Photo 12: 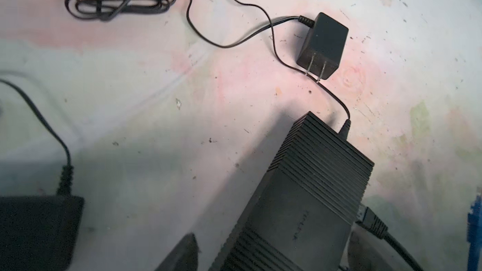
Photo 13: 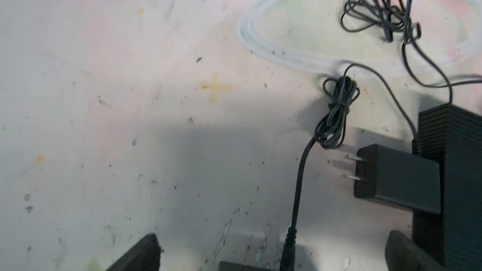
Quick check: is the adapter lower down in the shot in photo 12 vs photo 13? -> no
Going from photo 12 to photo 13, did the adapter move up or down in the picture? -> down
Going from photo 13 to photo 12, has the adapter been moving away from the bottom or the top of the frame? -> the bottom
